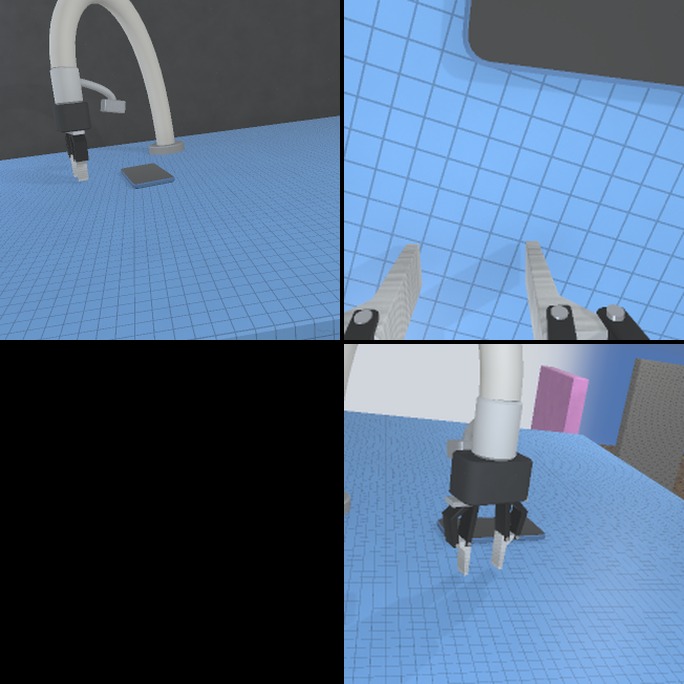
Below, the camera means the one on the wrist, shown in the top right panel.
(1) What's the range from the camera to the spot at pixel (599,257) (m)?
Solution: 0.142 m.
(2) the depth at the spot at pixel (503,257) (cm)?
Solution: 13.9 cm.
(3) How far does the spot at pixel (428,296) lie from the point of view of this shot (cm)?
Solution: 14.3 cm.
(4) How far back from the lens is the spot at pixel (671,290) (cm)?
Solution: 15.0 cm.
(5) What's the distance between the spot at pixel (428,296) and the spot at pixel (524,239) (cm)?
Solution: 5.0 cm.
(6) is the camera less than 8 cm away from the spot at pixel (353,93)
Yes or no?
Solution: No.
